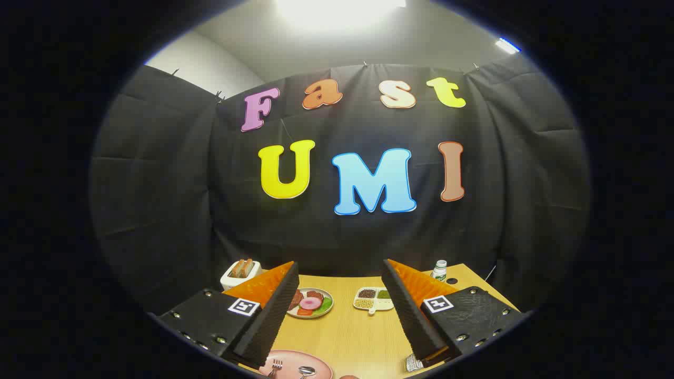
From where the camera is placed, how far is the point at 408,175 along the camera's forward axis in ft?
1.855

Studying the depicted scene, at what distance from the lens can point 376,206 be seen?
587 mm

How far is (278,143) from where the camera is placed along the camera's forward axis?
0.615 meters

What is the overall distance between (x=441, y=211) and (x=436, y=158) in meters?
0.224

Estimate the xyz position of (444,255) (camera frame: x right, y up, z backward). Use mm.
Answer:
(412, -271, -572)

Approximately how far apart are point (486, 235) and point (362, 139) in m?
0.686

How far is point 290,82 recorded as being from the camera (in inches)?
21.17

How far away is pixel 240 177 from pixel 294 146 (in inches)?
11.15

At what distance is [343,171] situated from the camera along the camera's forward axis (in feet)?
1.936

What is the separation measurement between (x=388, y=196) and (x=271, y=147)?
493mm

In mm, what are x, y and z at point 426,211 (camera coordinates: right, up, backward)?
(306, -64, -569)

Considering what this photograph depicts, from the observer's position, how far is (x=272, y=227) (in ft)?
2.095

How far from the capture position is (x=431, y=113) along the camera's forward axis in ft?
1.743

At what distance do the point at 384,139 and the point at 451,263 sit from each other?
2.088 feet

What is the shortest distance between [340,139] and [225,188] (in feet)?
1.847

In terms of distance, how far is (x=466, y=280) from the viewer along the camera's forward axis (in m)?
0.413

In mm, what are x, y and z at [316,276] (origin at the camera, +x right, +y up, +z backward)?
(-103, -368, -617)

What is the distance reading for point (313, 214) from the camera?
0.616 metres
